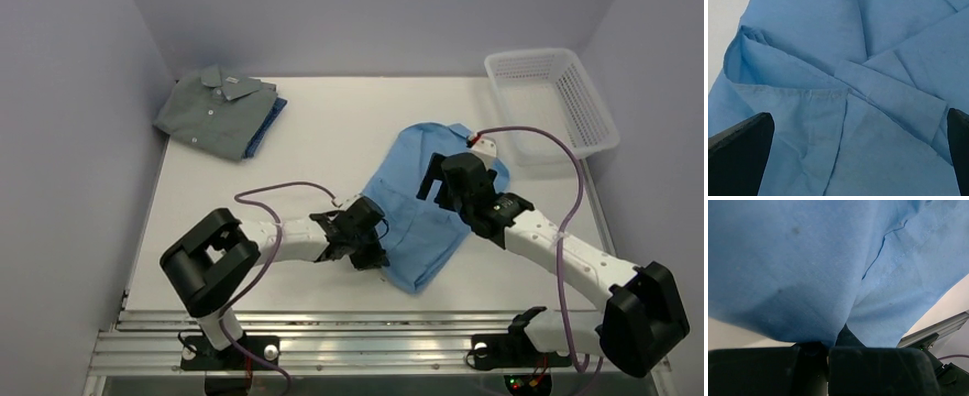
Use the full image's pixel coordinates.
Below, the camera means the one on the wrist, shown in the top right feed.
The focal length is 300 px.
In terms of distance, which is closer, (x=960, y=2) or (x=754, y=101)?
(x=960, y=2)

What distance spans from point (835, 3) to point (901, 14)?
0.064 meters

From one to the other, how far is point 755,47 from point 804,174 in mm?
130

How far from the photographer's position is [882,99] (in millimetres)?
266

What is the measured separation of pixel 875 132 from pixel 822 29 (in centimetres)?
10.7

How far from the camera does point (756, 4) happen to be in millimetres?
309

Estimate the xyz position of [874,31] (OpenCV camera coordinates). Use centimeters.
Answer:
(3.2, -5.9, 26.7)

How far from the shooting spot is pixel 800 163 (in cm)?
29.2

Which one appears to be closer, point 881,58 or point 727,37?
point 881,58

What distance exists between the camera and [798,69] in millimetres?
287

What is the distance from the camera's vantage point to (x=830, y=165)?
0.283m

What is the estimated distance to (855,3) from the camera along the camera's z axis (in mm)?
272

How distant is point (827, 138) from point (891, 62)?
3.61 inches

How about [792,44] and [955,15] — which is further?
[792,44]

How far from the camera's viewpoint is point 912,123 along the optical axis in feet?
0.840

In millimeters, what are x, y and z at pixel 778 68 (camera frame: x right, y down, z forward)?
(-56, -28, 293)

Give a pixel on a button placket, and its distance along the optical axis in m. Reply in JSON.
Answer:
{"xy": [875, 85], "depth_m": 0.267}

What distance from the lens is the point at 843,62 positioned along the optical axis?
0.276 meters
